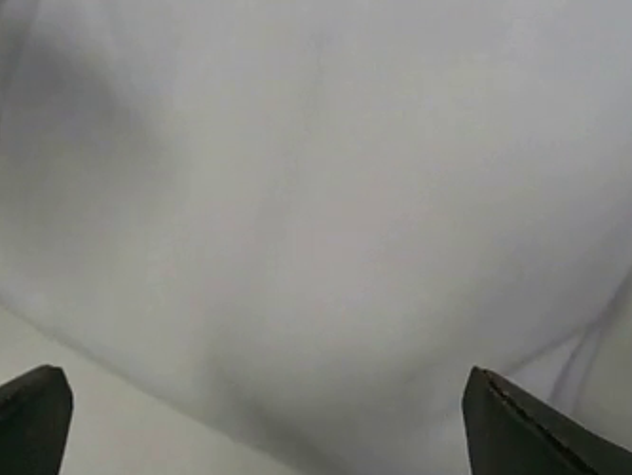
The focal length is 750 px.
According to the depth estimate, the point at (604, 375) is 19.8 cm from the camera.
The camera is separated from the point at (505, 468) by 12.0 cm.
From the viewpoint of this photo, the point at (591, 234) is 19.9 cm away.
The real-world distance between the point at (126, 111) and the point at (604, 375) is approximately 18.6 cm.
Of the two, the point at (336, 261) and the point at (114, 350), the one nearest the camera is the point at (336, 261).
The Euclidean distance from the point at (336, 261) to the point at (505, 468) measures 12.3 cm.
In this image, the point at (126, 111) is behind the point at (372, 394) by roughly 4.5 cm.
